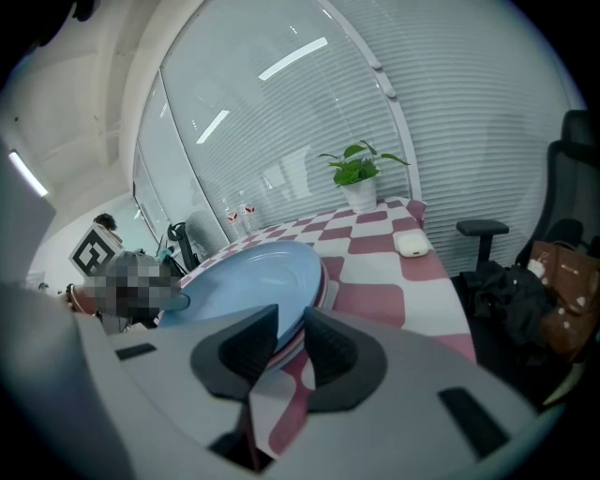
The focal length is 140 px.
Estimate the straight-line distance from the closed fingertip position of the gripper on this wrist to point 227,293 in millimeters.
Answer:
159

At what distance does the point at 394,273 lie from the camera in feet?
0.552

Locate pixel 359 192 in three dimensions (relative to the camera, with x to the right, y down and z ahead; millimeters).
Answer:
(188, -130, 368)

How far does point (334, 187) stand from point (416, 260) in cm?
44.0

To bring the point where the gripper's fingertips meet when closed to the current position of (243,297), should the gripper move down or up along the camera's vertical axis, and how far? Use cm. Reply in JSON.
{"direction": "down", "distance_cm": 3.7}

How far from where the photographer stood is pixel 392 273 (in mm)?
170

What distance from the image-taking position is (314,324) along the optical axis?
86 millimetres

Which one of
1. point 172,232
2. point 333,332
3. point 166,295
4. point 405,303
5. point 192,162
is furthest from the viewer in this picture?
point 172,232

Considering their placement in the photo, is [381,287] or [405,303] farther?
[381,287]

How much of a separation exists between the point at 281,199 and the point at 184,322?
1.987ft

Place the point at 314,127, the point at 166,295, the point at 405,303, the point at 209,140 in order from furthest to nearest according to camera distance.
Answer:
the point at 209,140, the point at 314,127, the point at 166,295, the point at 405,303

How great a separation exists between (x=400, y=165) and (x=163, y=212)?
226.0cm

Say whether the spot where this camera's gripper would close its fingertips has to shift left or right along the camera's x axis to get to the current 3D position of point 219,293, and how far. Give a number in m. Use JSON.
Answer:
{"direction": "left", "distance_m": 0.121}

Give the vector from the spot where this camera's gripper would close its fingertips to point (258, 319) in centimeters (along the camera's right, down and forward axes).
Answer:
(-1.5, -0.2, -2.6)

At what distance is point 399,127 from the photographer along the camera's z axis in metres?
0.311

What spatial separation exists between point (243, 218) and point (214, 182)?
0.360 m

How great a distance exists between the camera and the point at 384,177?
0.436 meters

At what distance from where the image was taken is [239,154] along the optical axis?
0.623 m

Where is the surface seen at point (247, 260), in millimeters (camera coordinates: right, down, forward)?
(-87, 41, 257)

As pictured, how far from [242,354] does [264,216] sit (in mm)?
736

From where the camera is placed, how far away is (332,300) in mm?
177

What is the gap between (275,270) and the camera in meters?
0.208

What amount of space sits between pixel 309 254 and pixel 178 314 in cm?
22.4

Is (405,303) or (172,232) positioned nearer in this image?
(405,303)

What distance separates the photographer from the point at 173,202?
1163 millimetres

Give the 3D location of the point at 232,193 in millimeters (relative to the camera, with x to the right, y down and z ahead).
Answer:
(-351, -263, 771)

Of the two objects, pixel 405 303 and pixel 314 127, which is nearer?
pixel 405 303
